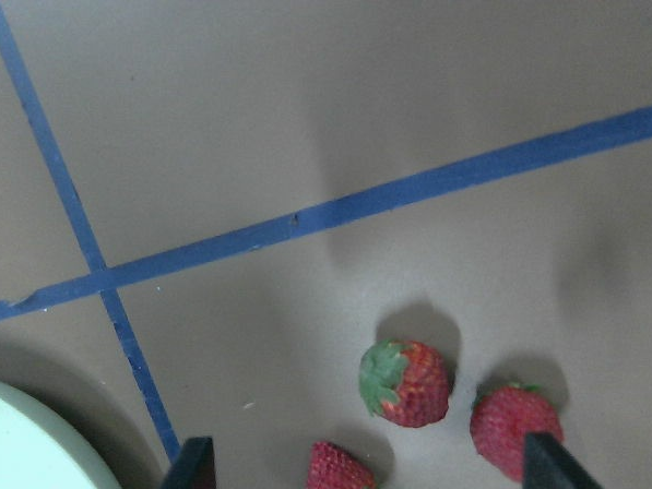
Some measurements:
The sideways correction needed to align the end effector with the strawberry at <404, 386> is 15 millimeters to the right.
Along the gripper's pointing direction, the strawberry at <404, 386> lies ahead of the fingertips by 22 millimeters.
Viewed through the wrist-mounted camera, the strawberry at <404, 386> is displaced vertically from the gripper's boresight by 12 millimeters up.
